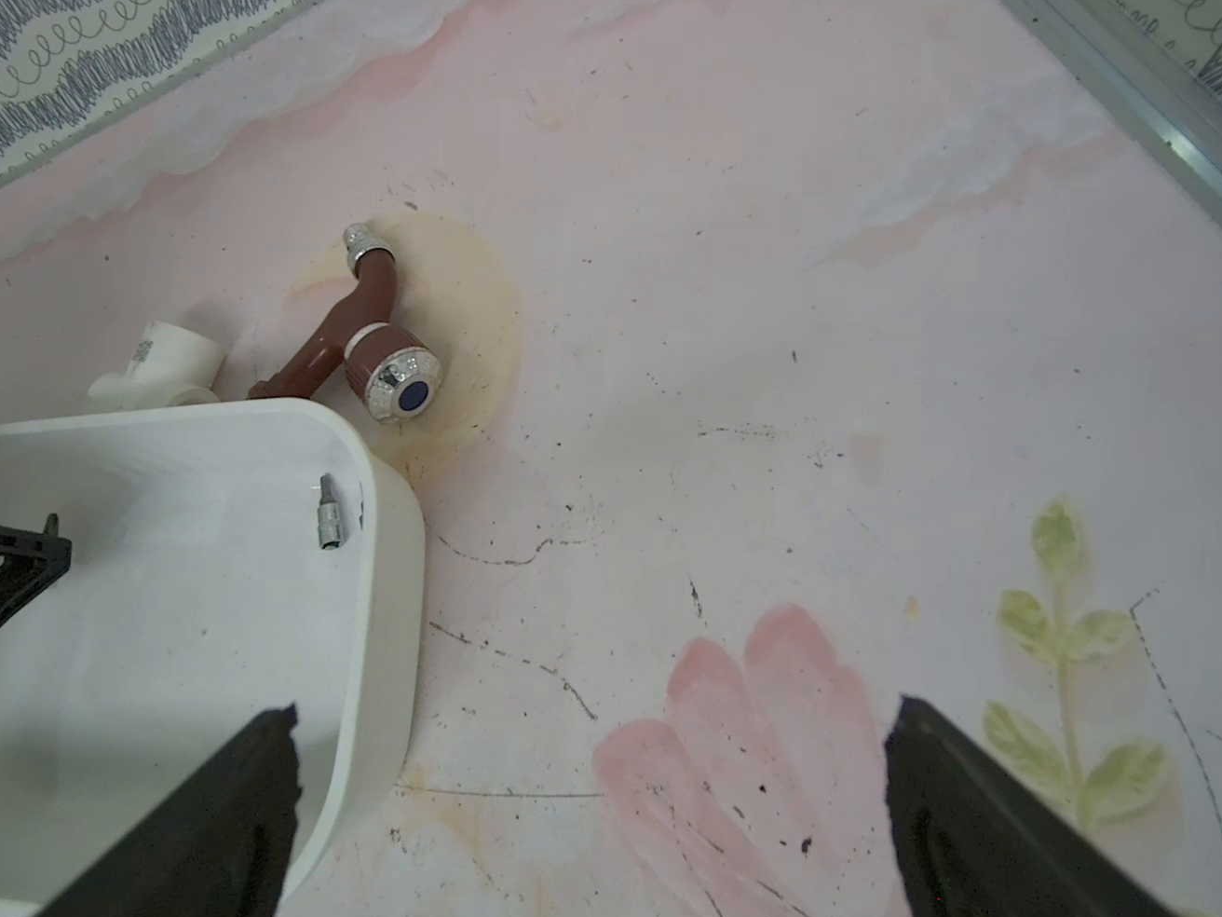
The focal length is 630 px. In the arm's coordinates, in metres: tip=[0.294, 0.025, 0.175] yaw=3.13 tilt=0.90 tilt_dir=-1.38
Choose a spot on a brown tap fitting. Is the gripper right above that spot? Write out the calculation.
Brown tap fitting: pixel (391, 367)
Where the gripper would land: (691, 699)
Gap right in the image ~ -0.119 m
Gap up in the image ~ 0.124 m
Image right, in the arm's axes = (cos(yaw), sin(yaw)) = (cos(3.13), sin(3.13)) = (-1.000, 0.012)
Image up, in the arm's axes = (-sin(yaw), cos(yaw)) = (-0.012, -1.000)
Move = gap right * image right + gap up * image up = -0.119 * (-1.000, 0.012) + 0.124 * (-0.012, -1.000) = (0.118, -0.125) m
Goal = tip + move = (0.294, 0.025) + (0.118, -0.125) = (0.412, -0.100) m
Length of the move = sqrt(0.118**2 + (-0.125)**2) = 0.172 m
Lined up (within 0.02 m)? 0.172 >= 0.02, so no
